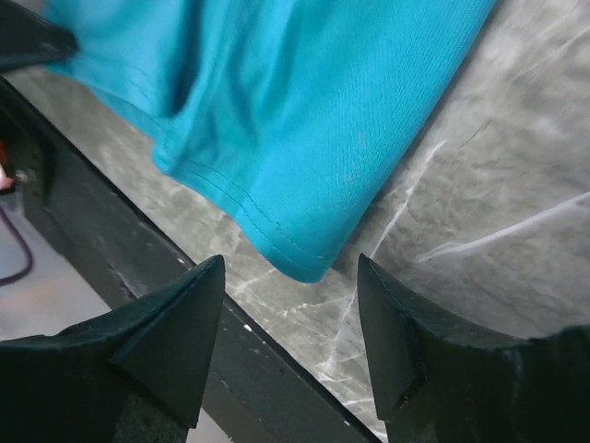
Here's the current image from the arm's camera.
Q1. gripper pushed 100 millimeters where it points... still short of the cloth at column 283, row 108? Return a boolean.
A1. False

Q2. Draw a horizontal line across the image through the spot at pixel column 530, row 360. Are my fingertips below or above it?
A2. Above

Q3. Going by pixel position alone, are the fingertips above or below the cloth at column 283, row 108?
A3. Below

